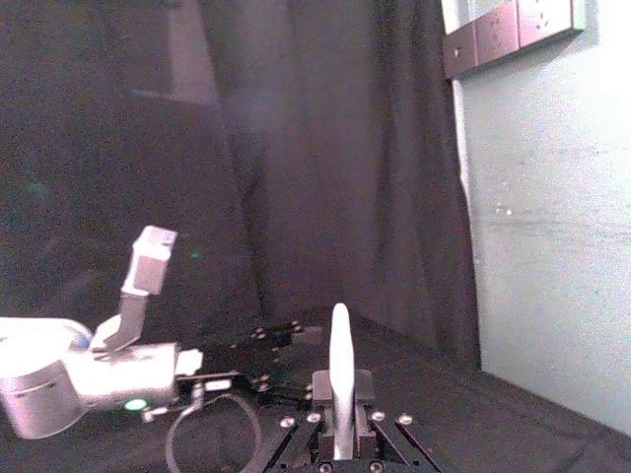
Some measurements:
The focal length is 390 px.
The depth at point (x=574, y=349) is 71.1 centimeters.
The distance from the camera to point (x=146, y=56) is 69.4 centimeters.
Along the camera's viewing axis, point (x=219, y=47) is 72.9 centimeters out.
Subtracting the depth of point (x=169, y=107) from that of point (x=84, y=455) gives -26.1 centimeters.
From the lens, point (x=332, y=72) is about 79.5 centimeters away.
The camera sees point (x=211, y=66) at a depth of 72.9 centimeters.
